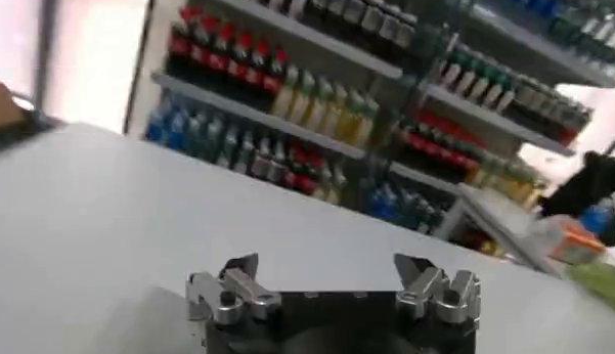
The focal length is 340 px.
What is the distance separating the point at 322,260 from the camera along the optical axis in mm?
503

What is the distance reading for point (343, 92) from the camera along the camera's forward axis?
1380 millimetres

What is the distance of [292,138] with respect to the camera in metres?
1.56

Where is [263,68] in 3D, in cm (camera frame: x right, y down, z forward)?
(-16.8, -41.6, 129.0)

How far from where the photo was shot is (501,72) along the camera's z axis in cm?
143.2

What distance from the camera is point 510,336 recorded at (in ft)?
1.71

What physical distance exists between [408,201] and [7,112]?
197.1cm

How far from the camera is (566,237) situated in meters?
0.98

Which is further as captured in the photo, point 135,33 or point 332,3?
point 135,33

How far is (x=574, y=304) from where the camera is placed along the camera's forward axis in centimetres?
73.7

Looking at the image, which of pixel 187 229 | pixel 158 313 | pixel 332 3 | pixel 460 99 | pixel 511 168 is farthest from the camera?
pixel 511 168

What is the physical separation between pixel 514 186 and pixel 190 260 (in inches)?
65.78

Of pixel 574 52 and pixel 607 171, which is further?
pixel 574 52

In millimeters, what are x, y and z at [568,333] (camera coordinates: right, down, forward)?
(479, 286, 611)

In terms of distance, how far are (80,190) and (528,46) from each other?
1666 millimetres

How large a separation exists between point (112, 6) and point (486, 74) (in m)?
1.76

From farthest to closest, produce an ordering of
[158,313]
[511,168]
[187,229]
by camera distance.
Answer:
[511,168] → [187,229] → [158,313]

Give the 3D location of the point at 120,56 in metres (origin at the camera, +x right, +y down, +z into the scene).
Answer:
(-0.952, -0.611, 1.710)

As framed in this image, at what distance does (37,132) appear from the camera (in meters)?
1.78

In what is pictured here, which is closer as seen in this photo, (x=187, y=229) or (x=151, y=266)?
(x=151, y=266)

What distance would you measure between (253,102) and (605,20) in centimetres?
154.9

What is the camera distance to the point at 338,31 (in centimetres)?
131.2

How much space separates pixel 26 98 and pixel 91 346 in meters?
2.06
